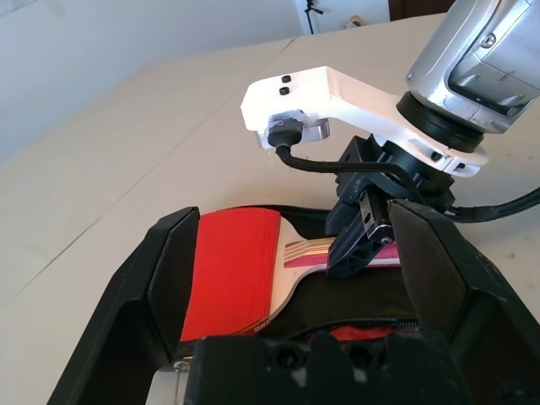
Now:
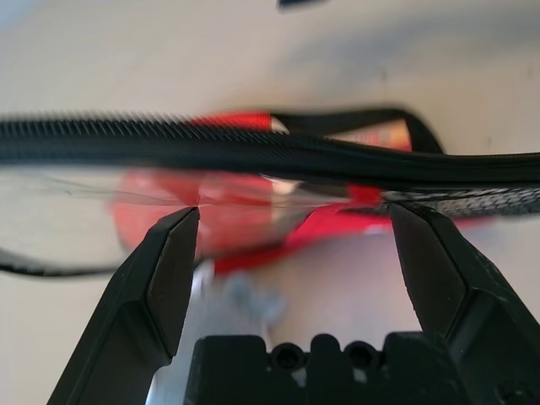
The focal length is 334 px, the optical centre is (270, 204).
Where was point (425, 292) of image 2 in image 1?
on the gripper
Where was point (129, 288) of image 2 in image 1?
on the gripper
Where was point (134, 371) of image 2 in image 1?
on the gripper
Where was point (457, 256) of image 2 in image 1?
on the gripper
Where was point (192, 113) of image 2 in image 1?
[213, 192]
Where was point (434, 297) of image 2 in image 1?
on the gripper
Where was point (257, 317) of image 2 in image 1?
out of view
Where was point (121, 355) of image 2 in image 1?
on the gripper
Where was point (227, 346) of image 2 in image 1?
on the gripper
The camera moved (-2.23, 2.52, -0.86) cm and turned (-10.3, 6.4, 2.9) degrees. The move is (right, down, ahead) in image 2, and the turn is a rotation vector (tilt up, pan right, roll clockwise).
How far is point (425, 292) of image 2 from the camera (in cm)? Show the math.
Match in image 1: it moves with the camera, so can't triangulate
Depth: about 9.0 cm
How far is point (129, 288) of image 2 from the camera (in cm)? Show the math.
Match in image 1: it moves with the camera, so can't triangulate
Depth: about 7.8 cm
